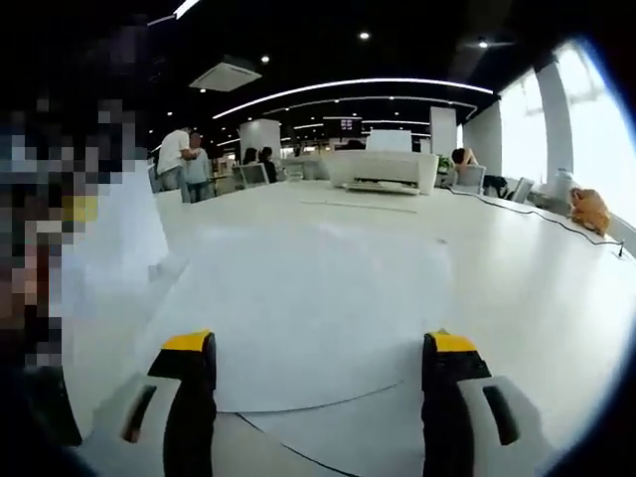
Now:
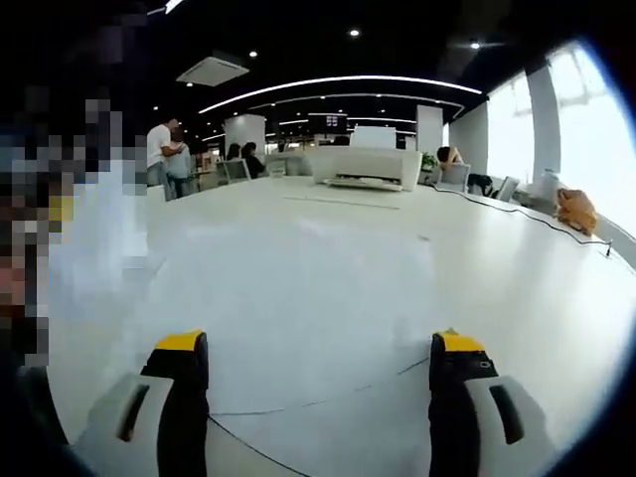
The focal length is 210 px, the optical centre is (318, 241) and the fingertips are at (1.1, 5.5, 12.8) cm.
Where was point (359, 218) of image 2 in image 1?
[377, 221]
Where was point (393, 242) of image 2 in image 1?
[410, 245]
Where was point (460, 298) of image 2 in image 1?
[474, 300]
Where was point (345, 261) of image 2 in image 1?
[364, 263]
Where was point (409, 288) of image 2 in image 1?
[426, 290]
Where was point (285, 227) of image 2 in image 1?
[305, 230]
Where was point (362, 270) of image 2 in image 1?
[381, 272]
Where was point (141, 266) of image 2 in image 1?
[158, 268]
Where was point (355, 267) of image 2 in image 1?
[374, 269]
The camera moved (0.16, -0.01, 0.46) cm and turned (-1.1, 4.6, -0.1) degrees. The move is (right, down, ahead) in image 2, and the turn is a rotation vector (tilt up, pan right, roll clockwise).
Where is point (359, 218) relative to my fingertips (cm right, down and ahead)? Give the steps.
In image 1: (377, 221)
Lens distortion: small
Without the rotation = (377, 221) rotated by (1.1, -4.6, 0.1) degrees = (359, 217)
Disparity in y = 217 − 218 = -1 px, too small to triangulate
Estimated depth ≈ 35.8 cm
Right of the camera ≈ 7.1 cm
Down from the camera ≈ -4.1 cm
Offset = (right, down, depth) − fingertips = (7.1, -4.1, 35.8) − (1.1, 5.5, 12.8) = (6.0, -9.6, 23.0) cm
Would the fingertips close on that exact spot? no
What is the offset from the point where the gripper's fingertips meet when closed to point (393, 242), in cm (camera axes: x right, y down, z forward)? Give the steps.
In image 1: (410, 245)
Lens distortion: small
Without the rotation = (410, 245) rotated by (1.1, -4.6, 0.1) degrees = (391, 241)
Disparity in x = 391 − 393 = -2 px, too small to triangulate
Estimated depth ≈ 25.3 cm
Right of the camera ≈ 9.4 cm
Down from the camera ≈ 0.1 cm
Offset = (right, down, depth) − fingertips = (9.4, 0.1, 25.3) − (1.1, 5.5, 12.8) = (8.3, -5.4, 12.5) cm
Would the fingertips close on that exact spot? no
